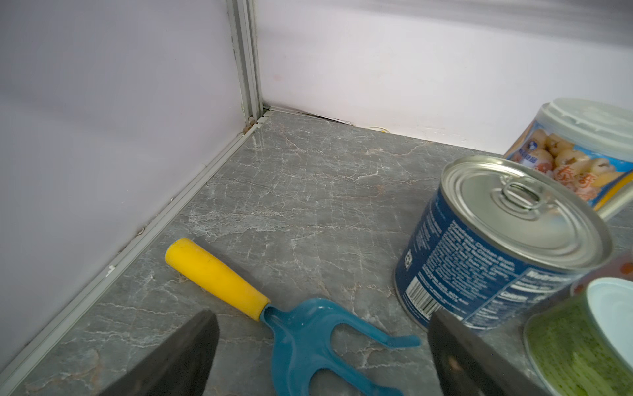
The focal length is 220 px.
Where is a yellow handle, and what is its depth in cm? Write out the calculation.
Position in the image: (188, 257)
Opposite edges: (170, 246), (263, 309)
Apparent size = √((263 − 170)² + (309 − 246)²) = 112 px
Physical size ≈ 9.8 cm
Distance from the camera = focal length × physical size / apparent size = 220 × 9.8 / 112 = 19.2 cm
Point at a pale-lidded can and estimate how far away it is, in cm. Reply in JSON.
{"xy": [508, 237], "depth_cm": 11.5}
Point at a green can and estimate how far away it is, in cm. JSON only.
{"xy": [579, 337], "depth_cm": 14.3}
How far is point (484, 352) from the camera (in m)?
0.066
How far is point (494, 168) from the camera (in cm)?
15.4
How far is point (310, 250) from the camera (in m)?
0.229
